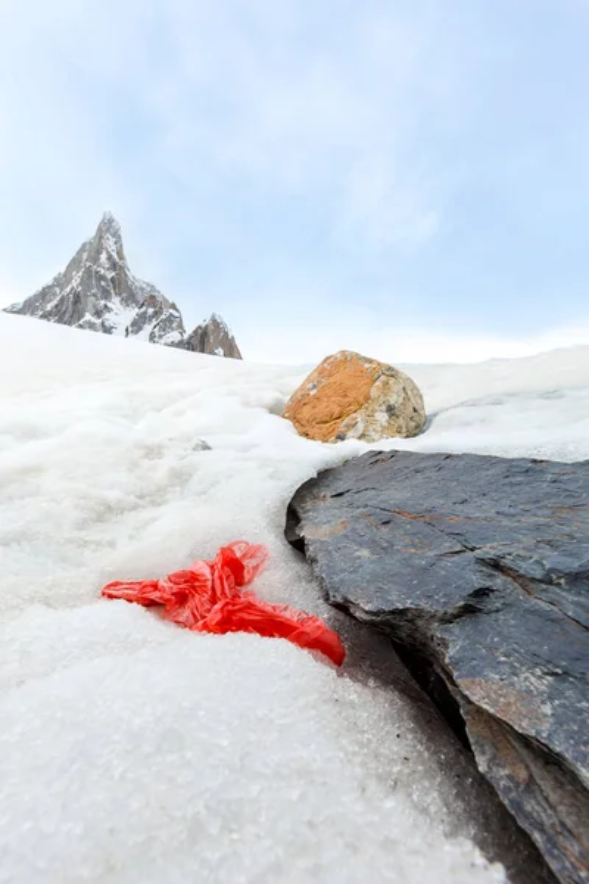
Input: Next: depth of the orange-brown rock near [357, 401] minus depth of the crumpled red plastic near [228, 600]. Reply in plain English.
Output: Looks like 24.3 inches.
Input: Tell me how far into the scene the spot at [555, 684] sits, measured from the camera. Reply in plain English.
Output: Its depth is about 16.1 inches.
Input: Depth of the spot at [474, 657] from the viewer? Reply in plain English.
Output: Estimated at 17.6 inches.
